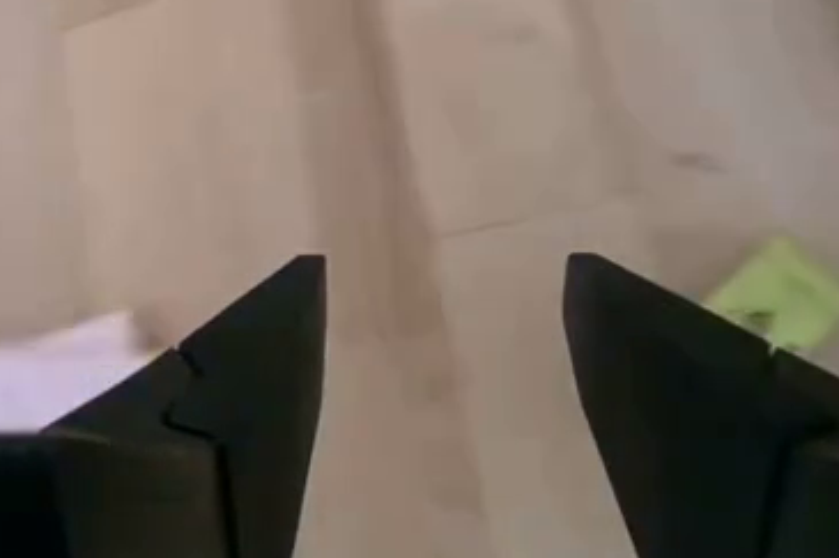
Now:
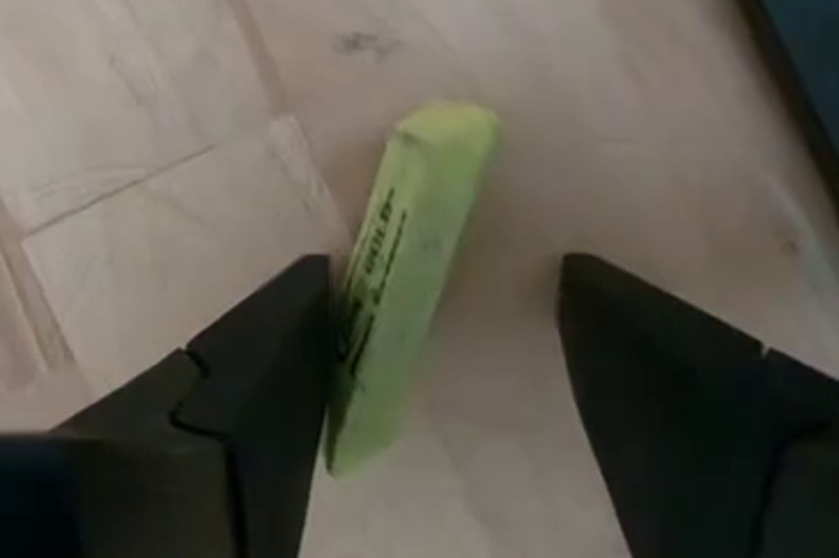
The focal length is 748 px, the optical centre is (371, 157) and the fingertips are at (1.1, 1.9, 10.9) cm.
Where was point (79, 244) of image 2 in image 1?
[470, 250]
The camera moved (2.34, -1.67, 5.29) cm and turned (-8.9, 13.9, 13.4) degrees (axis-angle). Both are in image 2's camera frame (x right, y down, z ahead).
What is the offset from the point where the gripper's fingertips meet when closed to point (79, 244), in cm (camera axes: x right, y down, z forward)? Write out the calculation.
In image 1: (470, 250)
Lens distortion: small
With the camera's turn undone = (470, 250) rotated by (8.9, -13.9, -13.4) degrees = (294, 130)
Disparity in x = 294 - 79 = 215 px
Pixels from centre = 294 - 371 = -77 px
Depth = (focal length * move right - pixels from centre * move ahead) / disparity = (748 * 2.34 - (-77) * 5.29) / 215 = (1750.32 - (-407.33)) / 215 = 2157.65 / 215 = 10.0 cm
Right of the camera = (x - centre x) * depth / focal length = (79 - 371) * 10.0 / 748 = -3.9 cm
Down from the camera = (y - centre y) * depth / focal length = (244 - 157) * 10.0 / 748 = 1.2 cm
Offset = (right, down, depth) - fingertips = (-3.9, 1.2, 10.0) - (1.1, 1.9, 10.9) = (-5.0, -0.7, -0.9) cm
Between the fingers? maybe
